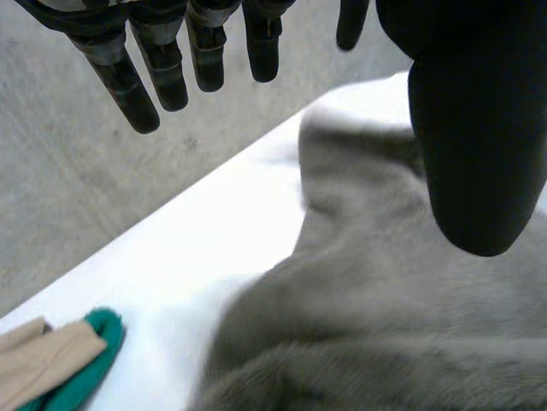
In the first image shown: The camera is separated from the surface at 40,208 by 516 millimeters.
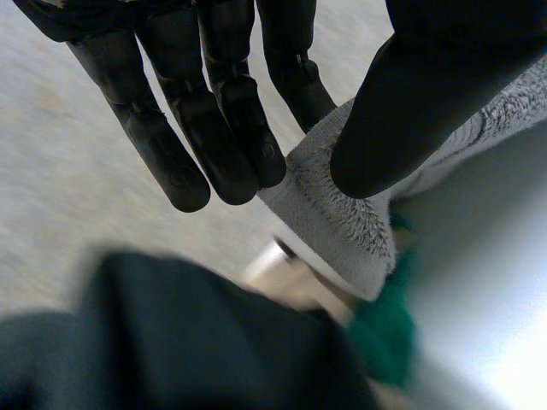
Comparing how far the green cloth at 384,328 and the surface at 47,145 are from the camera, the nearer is the green cloth at 384,328.
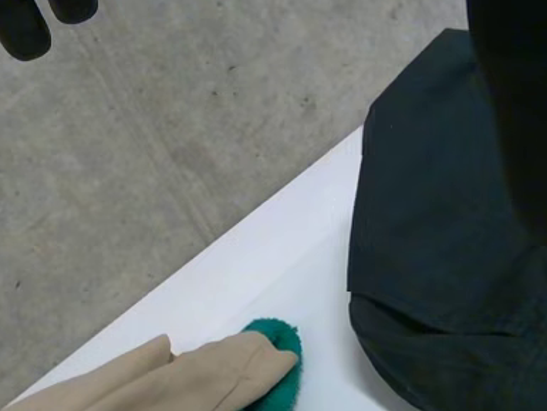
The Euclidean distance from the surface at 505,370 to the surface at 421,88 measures 188 millimeters.
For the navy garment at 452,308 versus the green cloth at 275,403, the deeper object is the green cloth.
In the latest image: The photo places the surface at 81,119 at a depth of 595 millimeters.
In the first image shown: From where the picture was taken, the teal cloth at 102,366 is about 290 millimeters away.
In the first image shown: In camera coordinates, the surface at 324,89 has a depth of 875 millimeters.
